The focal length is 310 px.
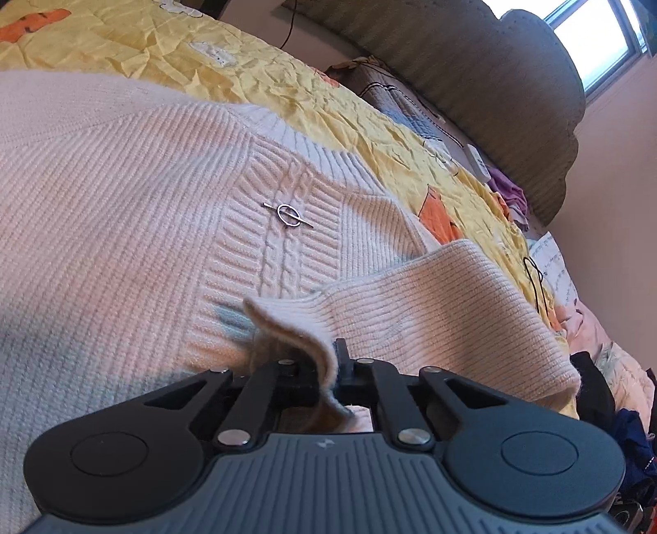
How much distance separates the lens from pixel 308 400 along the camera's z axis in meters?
0.097

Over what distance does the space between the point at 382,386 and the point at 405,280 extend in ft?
0.405

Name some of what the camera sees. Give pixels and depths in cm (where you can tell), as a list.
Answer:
- pale pink cable-knit sweater [123,230]
- yellow bedspread [288,82]: 33.3 cm
- sleeve cuff [288,321]: 12.4 cm
- small metal pin [288,215]: 19.8 cm
- grey padded headboard [472,74]: 101.4 cm

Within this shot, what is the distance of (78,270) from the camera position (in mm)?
98

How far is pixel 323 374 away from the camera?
0.105 m

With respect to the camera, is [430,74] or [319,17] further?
[430,74]

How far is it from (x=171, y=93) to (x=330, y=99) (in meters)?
0.264

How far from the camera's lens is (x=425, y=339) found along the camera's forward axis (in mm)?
182

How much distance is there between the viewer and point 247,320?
144 mm

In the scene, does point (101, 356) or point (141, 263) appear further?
point (141, 263)

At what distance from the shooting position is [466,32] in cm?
85.7

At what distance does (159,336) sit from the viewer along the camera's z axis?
0.112m

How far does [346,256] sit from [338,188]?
6.5cm

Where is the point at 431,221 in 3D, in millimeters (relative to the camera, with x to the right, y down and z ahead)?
(126, -62, 344)

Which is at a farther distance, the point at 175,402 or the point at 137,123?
the point at 137,123

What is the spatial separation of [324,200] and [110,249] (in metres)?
0.158

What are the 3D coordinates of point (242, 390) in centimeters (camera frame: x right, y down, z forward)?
(-2.3, 3.3, 8.0)

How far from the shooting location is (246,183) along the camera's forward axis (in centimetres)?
18.2
